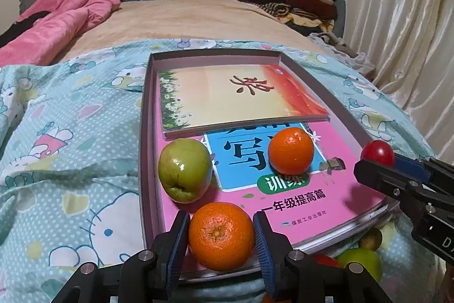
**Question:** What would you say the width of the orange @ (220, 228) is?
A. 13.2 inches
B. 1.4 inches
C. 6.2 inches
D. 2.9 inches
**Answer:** B. 1.4 inches

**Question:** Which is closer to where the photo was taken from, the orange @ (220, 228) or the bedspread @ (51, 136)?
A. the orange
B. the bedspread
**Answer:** A. the orange

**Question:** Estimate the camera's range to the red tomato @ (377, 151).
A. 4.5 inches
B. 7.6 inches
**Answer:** A. 4.5 inches

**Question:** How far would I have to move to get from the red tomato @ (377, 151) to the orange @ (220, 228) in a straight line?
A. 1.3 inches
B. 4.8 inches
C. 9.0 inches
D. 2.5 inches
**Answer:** B. 4.8 inches

